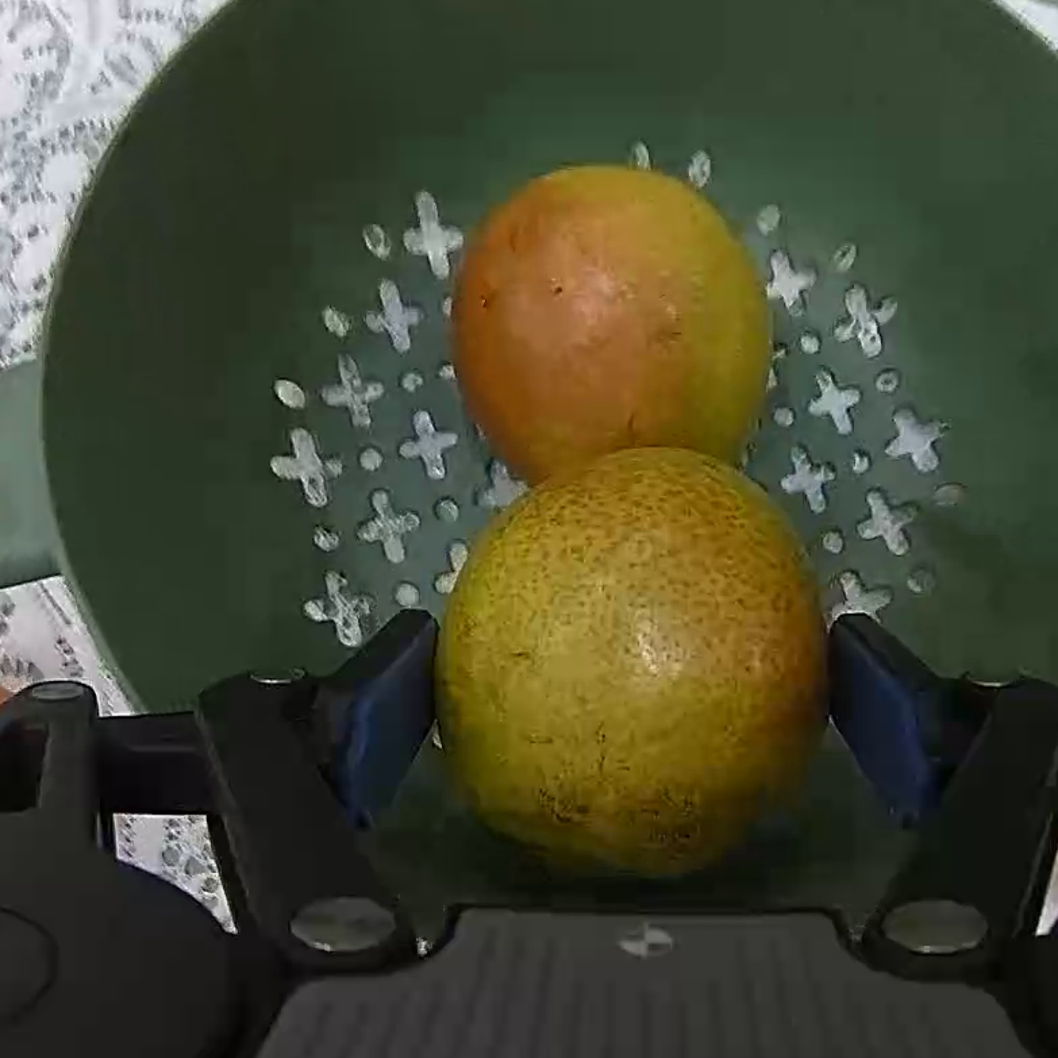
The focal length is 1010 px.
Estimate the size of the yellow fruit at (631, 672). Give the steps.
True size ~ 5.9 cm
Opposite edges: (631, 450), (631, 870)
Size in the image = 870 - 450 = 420 px
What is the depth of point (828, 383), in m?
0.239
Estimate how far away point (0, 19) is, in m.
0.250
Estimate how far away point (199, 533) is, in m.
0.159
